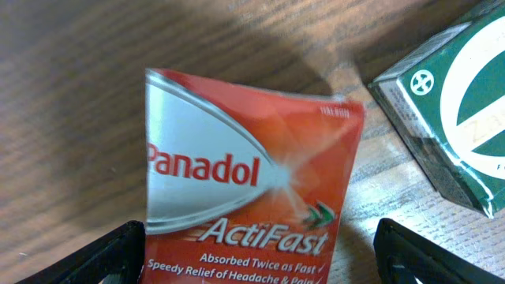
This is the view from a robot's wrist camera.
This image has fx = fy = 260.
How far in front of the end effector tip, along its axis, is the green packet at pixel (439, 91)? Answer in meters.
0.015 meters
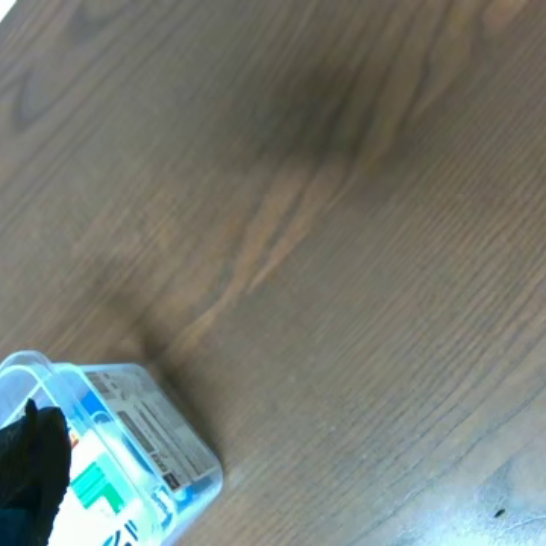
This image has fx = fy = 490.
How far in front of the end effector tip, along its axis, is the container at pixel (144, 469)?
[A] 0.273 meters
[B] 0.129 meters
B
